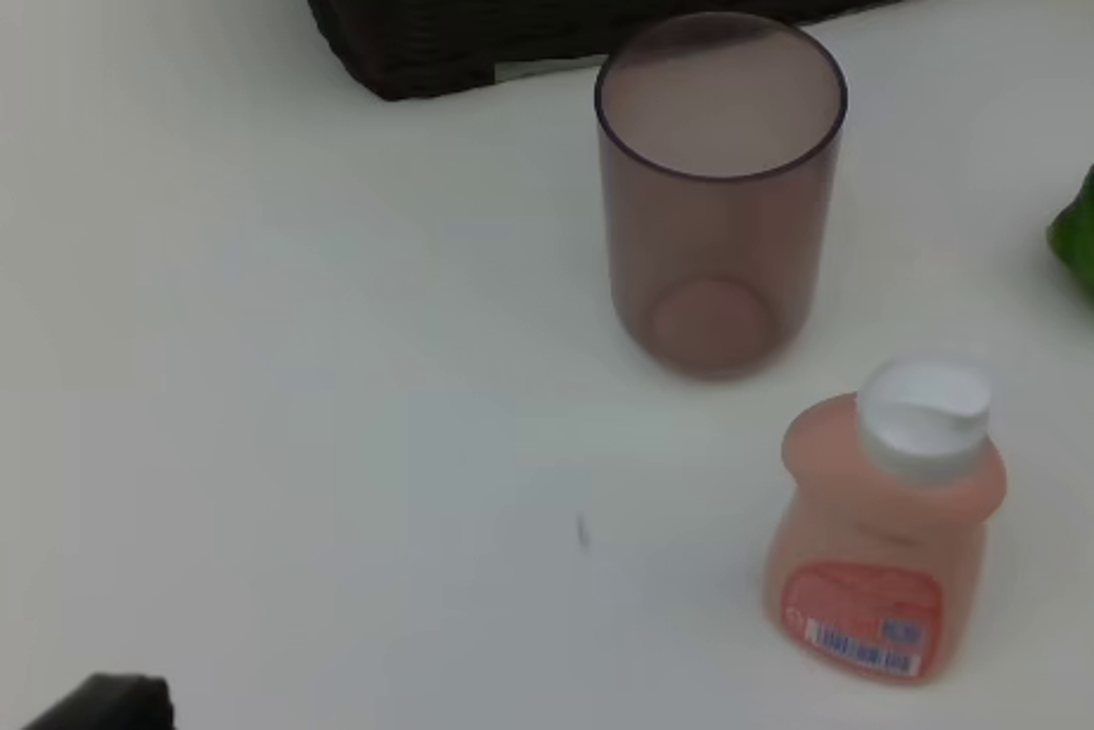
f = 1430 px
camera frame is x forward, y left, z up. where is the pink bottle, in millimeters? (330, -66, -39)
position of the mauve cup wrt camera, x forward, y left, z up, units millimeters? (372, -30, 45)
